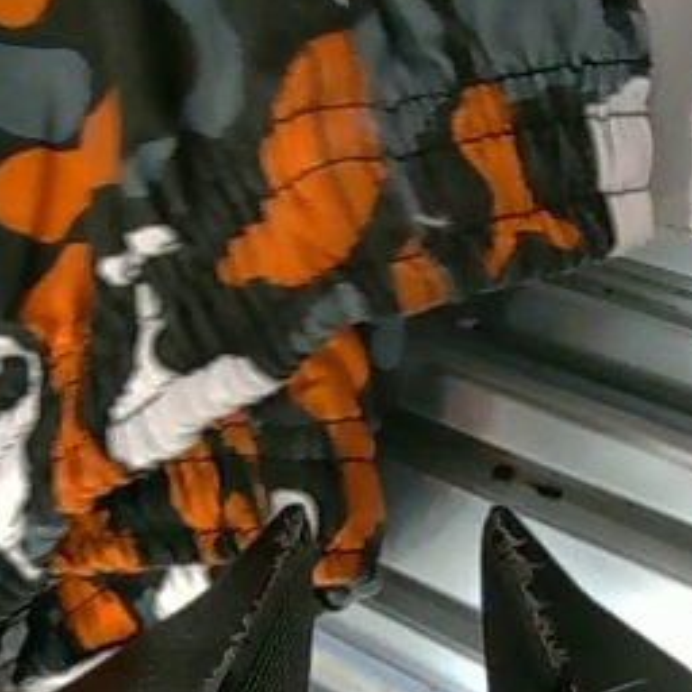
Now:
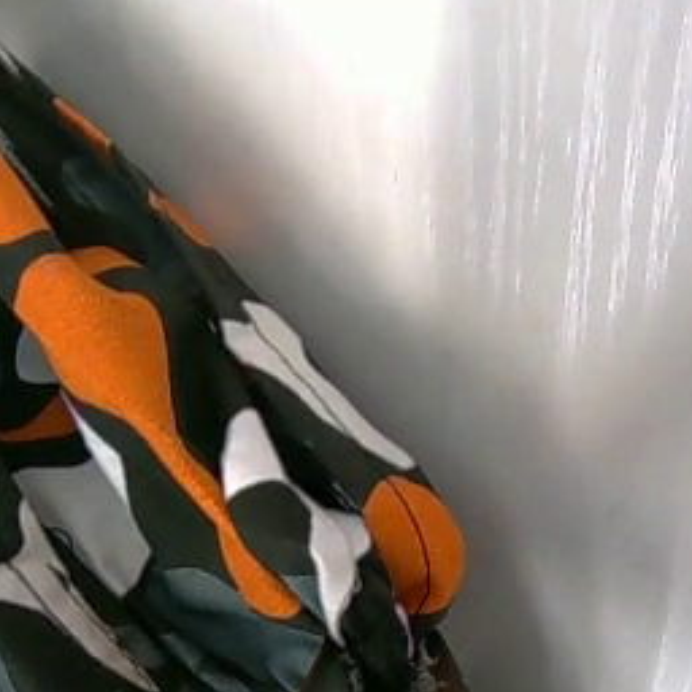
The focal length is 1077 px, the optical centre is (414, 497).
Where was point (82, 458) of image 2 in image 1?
out of view
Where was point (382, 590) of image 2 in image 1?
moved
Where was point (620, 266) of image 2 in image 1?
out of view
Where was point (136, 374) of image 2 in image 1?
out of view
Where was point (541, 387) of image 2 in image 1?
out of view
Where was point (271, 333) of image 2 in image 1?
out of view
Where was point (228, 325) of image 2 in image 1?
out of view
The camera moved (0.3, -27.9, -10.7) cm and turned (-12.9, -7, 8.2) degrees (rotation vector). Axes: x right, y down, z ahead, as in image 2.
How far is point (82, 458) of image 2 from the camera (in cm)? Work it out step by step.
Match in image 1: out of view, so can't triangulate
Estimated depth ≈ 17.3 cm
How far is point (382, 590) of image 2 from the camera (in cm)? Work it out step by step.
Match in image 1: it moved, so can't triangulate
Estimated depth ≈ 13.9 cm
